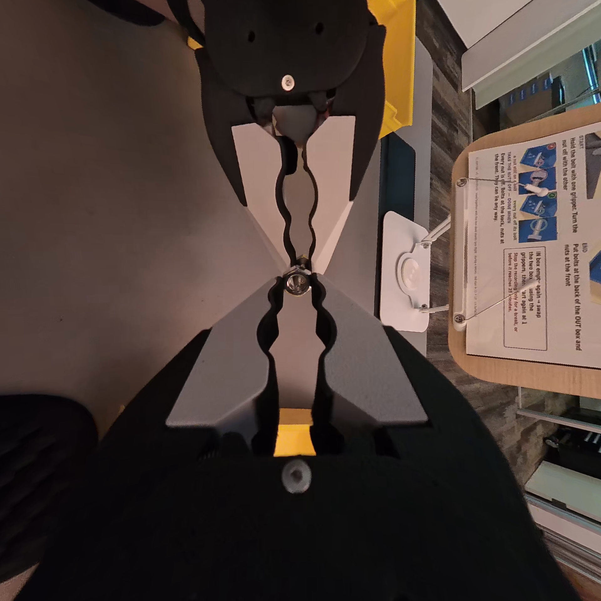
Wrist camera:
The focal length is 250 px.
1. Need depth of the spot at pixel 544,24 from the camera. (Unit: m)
Around 2.077 m.
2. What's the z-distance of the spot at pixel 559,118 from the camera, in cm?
About 31.6 cm.
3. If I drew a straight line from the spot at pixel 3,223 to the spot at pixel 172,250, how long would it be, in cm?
Just about 11.8 cm.
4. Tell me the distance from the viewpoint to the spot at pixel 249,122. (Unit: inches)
5.2 in, roughly.
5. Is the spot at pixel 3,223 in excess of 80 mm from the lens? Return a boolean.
True
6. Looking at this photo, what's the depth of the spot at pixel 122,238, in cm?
About 23.8 cm.
